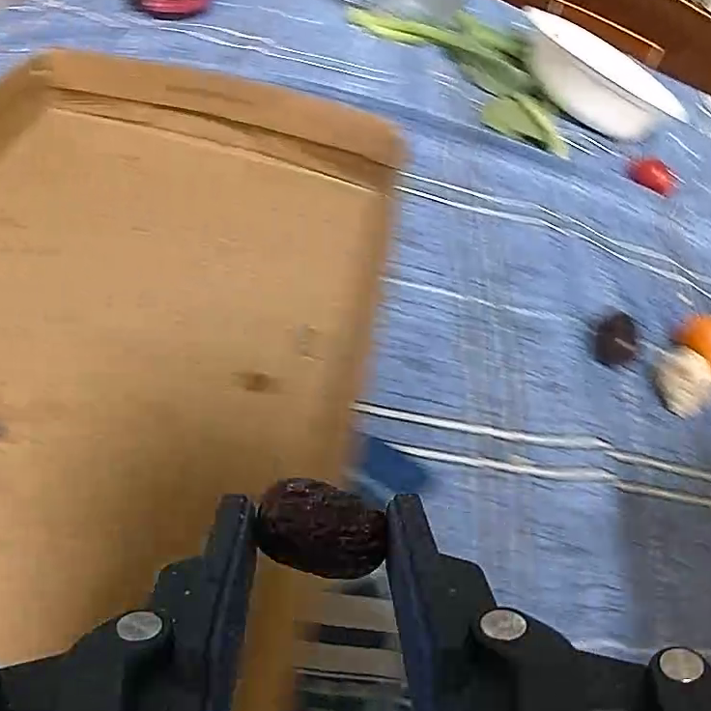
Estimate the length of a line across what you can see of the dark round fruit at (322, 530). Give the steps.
True size ≈ 1.8 cm
Edges: (310, 572), (336, 487)
Apparent size = sqrt((336 - 310)^2 + (572 - 487)^2) = 89 px
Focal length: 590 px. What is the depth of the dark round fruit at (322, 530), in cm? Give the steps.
Distance = focal length * true size / apparent size = 590 * 1.8 / 89 = 11.9 cm
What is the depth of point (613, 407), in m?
0.246
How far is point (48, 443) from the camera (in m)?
0.179
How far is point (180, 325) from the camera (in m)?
0.220
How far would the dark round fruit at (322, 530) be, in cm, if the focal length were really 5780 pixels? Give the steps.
Distance = focal length * true size / apparent size = 5780 * 1.8 / 89 = 116.9 cm
